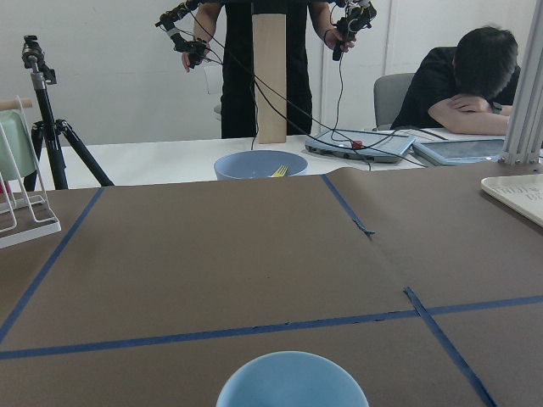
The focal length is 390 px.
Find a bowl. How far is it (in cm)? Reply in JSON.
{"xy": [255, 163], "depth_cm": 90.1}
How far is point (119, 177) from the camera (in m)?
1.04
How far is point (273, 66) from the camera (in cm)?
122.1
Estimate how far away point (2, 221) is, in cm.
55.2
